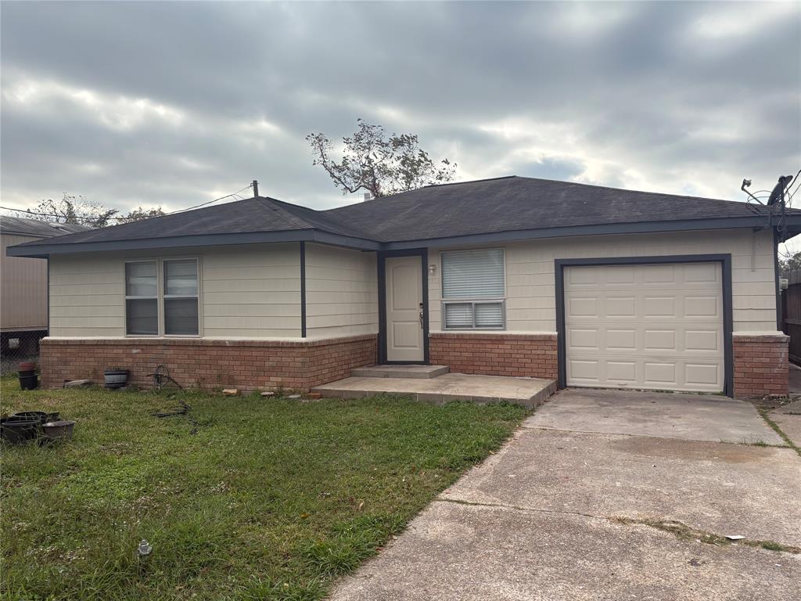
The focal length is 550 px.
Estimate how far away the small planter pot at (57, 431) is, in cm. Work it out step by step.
Edge pixels: (43, 432), (74, 427)
Actual size ≈ 32.4 cm
Apparent size = √((74 - 43)² + (432 - 427)²) = 31 px
Distance from the camera = focal length · actual size / apparent size = 550 · 32.4 / 31 = 574.8 cm
